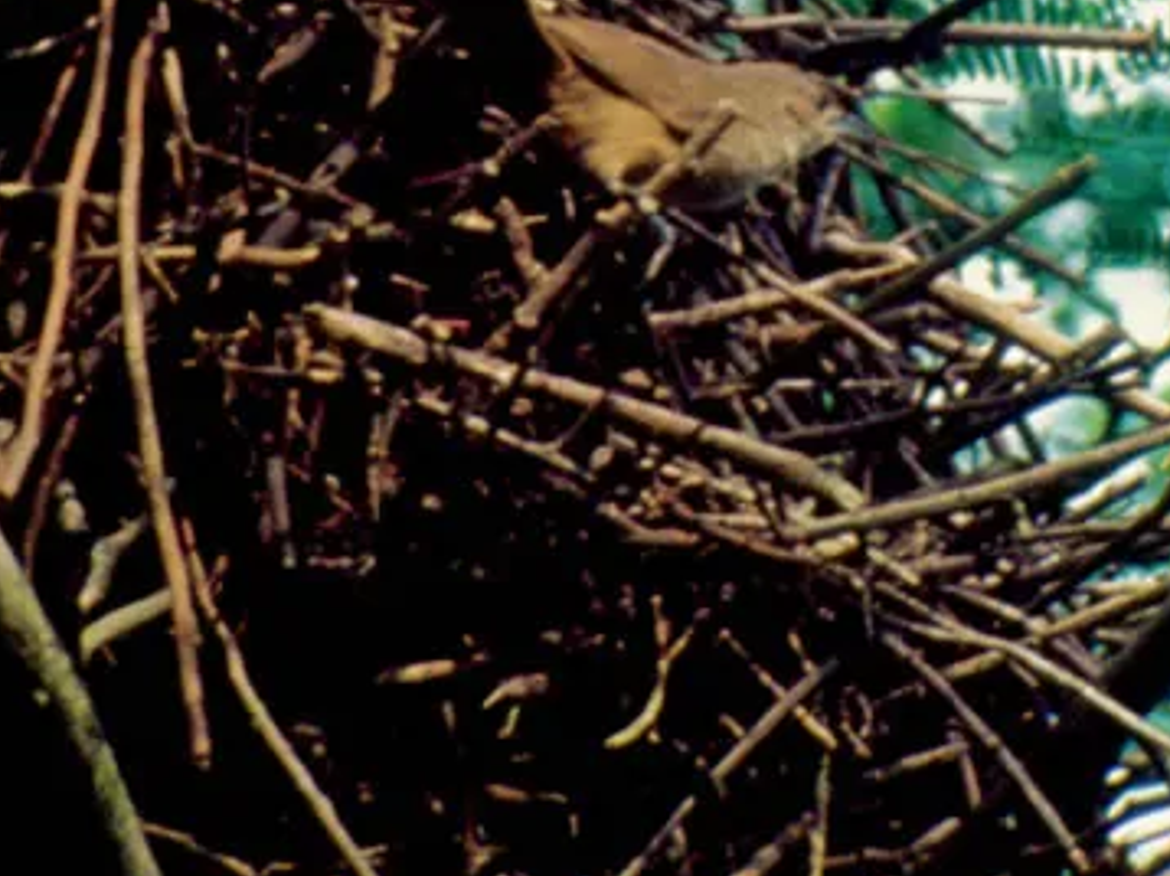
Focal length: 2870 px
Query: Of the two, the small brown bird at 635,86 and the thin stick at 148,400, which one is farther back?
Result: The small brown bird.
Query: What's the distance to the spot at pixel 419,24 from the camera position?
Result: Roughly 98.2 centimetres.
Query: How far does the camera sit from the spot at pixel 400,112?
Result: Roughly 97.2 centimetres.
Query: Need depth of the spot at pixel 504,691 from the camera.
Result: Roughly 88.8 centimetres.
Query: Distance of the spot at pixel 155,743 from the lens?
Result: Roughly 86.0 centimetres.
